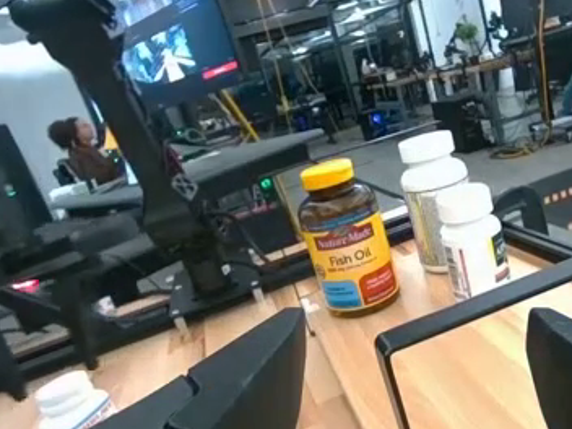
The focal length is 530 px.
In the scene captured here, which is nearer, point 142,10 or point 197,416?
point 197,416

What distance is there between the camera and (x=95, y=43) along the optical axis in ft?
1.982

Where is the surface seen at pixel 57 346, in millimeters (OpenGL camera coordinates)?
(-310, -184, -778)

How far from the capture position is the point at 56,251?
1.304ft

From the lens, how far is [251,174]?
1136 mm

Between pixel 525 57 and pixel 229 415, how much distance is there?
4.255 metres

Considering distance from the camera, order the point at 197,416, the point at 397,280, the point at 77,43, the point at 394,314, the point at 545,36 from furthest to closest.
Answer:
the point at 545,36
the point at 77,43
the point at 397,280
the point at 394,314
the point at 197,416

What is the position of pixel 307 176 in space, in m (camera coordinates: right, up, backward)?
(0.021, 0.034, -0.473)

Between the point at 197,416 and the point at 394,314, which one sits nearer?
the point at 197,416

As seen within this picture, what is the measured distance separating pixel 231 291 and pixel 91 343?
1.067ft

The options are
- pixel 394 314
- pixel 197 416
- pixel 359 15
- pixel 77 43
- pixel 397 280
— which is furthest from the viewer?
pixel 359 15

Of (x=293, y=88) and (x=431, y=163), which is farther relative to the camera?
(x=293, y=88)

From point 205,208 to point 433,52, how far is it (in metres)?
4.291

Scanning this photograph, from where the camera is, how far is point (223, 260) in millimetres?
754

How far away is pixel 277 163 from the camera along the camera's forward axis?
1.175 m

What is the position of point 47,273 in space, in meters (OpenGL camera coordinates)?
(-0.161, -0.042, -0.392)

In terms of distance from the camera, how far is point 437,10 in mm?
4375

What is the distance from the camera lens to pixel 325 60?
4729mm

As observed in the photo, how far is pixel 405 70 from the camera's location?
4.702m

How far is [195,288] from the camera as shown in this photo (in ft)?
2.487

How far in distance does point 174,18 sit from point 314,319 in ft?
2.706

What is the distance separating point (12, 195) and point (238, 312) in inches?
14.45

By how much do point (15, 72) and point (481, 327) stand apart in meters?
4.536
